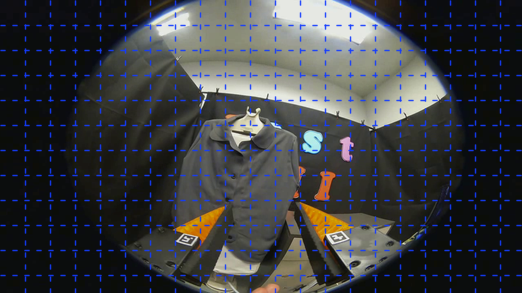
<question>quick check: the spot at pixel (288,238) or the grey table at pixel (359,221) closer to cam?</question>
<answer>the spot at pixel (288,238)</answer>
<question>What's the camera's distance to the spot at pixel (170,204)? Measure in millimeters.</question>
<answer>roughly 866 mm</answer>
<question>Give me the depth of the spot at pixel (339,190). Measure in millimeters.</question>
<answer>roughly 1132 mm</answer>
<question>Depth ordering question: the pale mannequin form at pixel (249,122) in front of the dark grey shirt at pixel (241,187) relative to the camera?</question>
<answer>nope</answer>
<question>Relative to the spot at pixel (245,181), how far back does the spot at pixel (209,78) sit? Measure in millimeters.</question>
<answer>roughly 1706 mm</answer>
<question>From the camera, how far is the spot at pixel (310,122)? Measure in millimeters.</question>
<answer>roughly 1327 mm</answer>
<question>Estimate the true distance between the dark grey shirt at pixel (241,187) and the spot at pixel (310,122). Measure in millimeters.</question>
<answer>roughly 1150 mm</answer>
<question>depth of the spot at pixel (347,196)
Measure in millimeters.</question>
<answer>roughly 1117 mm</answer>
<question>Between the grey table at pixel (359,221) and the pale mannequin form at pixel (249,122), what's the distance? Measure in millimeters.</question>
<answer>roughly 807 mm</answer>
